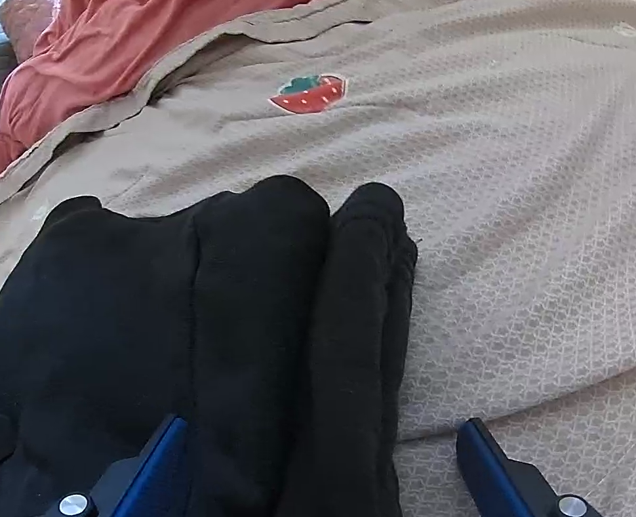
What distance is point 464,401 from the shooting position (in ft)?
0.39

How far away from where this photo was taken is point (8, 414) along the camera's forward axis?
113mm

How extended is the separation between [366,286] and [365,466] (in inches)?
1.82

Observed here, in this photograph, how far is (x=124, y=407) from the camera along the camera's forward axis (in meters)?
0.11

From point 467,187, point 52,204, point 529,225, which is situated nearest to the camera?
point 529,225

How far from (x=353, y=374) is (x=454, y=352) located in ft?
0.18

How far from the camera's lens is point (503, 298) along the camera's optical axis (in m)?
0.14

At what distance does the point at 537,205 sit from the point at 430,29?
20.1cm

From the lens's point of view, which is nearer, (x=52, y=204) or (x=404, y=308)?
(x=404, y=308)

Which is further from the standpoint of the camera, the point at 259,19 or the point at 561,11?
the point at 259,19

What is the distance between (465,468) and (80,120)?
0.50m

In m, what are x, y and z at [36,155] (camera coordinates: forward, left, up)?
(0.409, 0.354, 0.145)

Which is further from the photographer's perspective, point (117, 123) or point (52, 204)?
point (117, 123)

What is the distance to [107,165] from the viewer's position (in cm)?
34.7

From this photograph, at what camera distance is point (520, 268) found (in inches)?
5.53

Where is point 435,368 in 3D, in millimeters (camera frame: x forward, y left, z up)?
(130, -40, -37)

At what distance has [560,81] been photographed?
0.20 m

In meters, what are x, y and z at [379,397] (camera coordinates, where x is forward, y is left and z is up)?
(0.090, -0.015, -0.032)

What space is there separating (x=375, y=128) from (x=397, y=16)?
0.562ft

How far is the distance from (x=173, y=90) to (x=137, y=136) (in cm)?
7.1

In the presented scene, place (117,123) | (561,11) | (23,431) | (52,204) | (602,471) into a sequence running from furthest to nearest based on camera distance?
(117,123), (52,204), (561,11), (23,431), (602,471)

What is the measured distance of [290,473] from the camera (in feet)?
0.29

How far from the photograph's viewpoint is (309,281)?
4.39 inches
